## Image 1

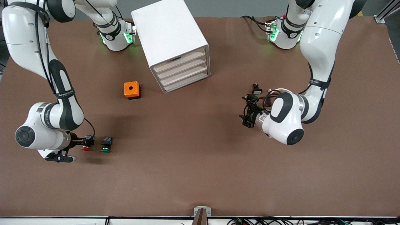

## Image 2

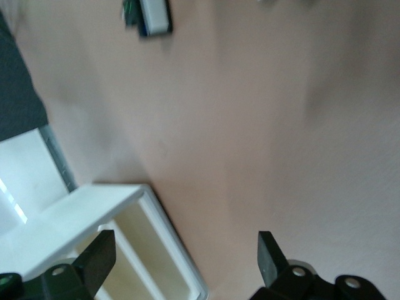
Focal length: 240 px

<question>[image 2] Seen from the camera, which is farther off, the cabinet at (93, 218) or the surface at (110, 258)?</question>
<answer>The cabinet at (93, 218)</answer>
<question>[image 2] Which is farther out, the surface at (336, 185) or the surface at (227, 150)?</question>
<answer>The surface at (227, 150)</answer>
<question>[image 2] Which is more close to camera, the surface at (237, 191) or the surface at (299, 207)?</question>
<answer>The surface at (299, 207)</answer>
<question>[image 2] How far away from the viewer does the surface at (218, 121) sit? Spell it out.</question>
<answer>Twenty-six centimetres</answer>
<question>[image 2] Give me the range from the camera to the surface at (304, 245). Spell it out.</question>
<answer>Twenty-six centimetres</answer>
